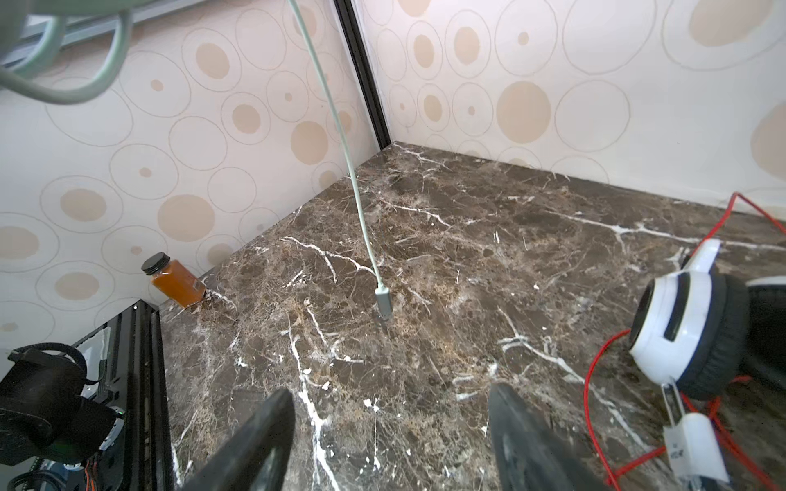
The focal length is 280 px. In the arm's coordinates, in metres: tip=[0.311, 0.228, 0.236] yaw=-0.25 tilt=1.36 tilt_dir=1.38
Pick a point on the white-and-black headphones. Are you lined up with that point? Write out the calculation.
White-and-black headphones: pixel (680, 332)
Spot straight below the gripper: below the picture
Gap right in the picture ≈ 0.191 m
Gap up in the picture ≈ 0.077 m
Picture right, in the arm's axes = (cos(yaw), sin(yaw)) = (cos(-0.25), sin(-0.25)) = (0.969, -0.247)
Picture up, in the arm's axes = (-sin(yaw), cos(yaw)) = (0.247, 0.969)
Move = gap right · picture right + gap up · picture up = 0.191 · (0.969, -0.247) + 0.077 · (0.247, 0.969) = (0.204, 0.027) m
Target = tip + move = (0.311, 0.228) + (0.204, 0.027) = (0.515, 0.255) m
Length of the move = √(0.204² + 0.027²) = 0.206 m
Lined up (within 0.02 m)? 0.206 ≥ 0.02, so no
